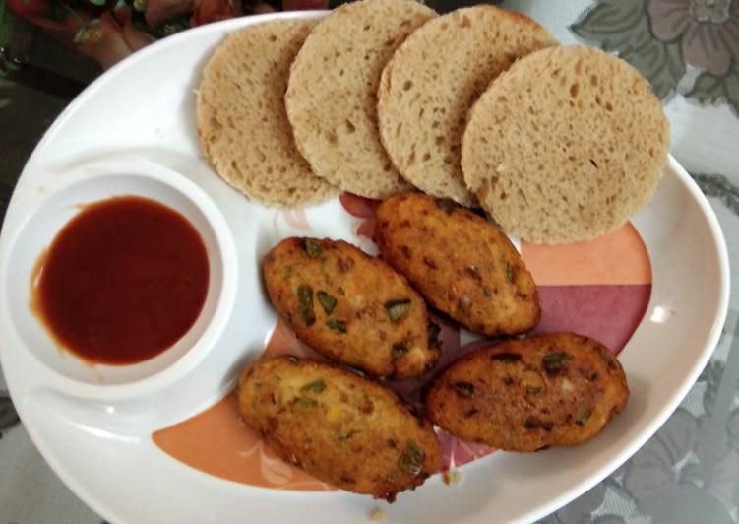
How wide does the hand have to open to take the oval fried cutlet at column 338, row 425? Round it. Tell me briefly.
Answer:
It's about 4 centimetres across.
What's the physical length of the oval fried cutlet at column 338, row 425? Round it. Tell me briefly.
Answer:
close to 8 centimetres
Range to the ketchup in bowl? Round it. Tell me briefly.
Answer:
Depth: 35 centimetres.
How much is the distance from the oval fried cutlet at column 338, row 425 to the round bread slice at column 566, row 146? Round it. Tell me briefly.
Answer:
Estimated: 13 centimetres.
